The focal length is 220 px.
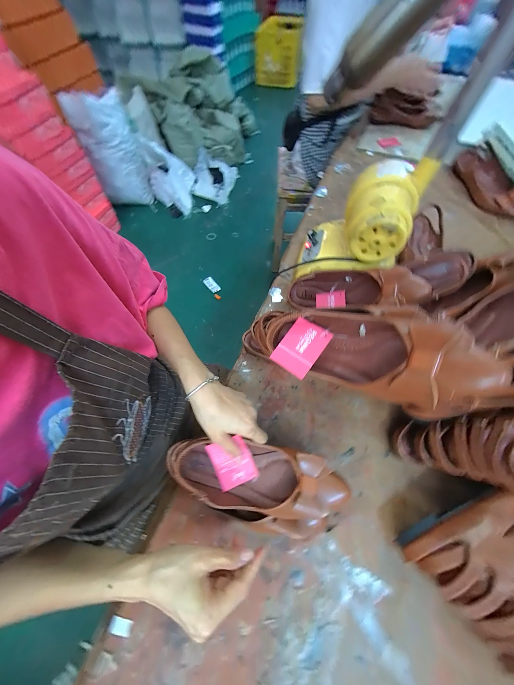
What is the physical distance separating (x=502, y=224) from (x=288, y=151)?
887mm

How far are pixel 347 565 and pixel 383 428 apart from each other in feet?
0.691

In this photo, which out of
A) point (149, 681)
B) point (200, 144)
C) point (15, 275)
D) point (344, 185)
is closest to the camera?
point (15, 275)

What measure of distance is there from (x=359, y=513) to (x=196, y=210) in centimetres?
211.5

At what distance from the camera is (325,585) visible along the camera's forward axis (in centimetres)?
31.4

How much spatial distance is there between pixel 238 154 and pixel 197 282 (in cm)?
151.6

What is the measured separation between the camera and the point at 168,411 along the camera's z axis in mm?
417

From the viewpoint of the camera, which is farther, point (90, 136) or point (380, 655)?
point (90, 136)

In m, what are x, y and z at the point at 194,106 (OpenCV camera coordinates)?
(-0.530, -1.994, 1.890)

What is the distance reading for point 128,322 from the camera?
263 mm

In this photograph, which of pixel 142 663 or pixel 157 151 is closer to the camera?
pixel 142 663

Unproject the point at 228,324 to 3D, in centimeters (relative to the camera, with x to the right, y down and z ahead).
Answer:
(-16.6, -10.5, 131.0)

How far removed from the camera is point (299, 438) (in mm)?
401

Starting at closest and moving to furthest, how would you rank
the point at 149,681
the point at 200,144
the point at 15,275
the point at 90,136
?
the point at 15,275 < the point at 149,681 < the point at 90,136 < the point at 200,144

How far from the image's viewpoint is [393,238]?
39.4cm

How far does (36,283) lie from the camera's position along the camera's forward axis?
0.173 m

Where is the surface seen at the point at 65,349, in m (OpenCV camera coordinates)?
(-0.165, 0.006, 0.193)

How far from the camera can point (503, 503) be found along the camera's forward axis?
11.09 inches

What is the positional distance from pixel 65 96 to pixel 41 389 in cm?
231.4

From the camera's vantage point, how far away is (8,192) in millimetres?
153

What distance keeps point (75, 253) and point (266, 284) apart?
138.3 cm

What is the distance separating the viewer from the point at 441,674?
27.9cm
